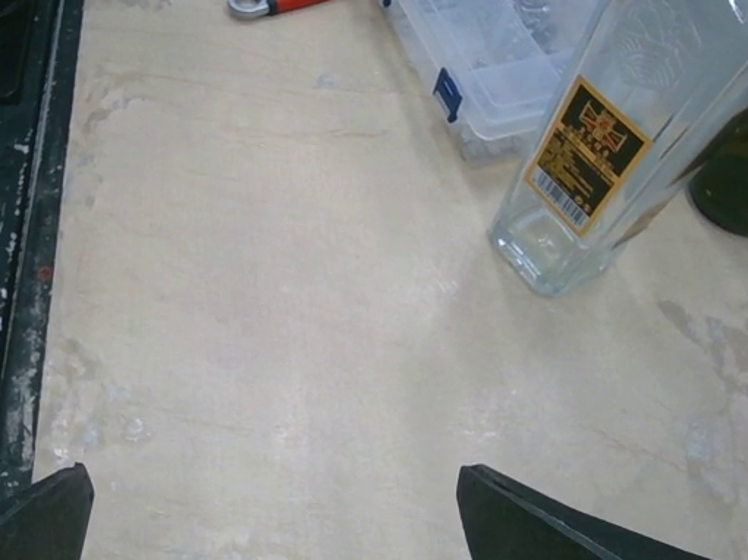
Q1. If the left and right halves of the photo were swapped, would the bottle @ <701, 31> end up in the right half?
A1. no

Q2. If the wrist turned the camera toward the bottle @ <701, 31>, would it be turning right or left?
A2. right

